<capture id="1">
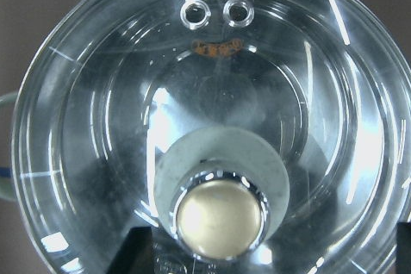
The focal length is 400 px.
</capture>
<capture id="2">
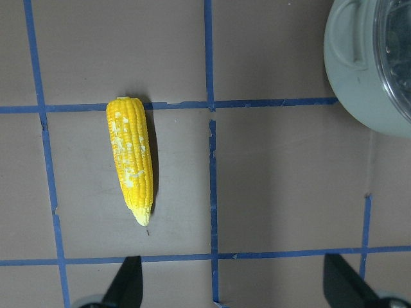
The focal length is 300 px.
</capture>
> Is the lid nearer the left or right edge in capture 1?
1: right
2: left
2
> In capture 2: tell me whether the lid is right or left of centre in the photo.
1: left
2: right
2
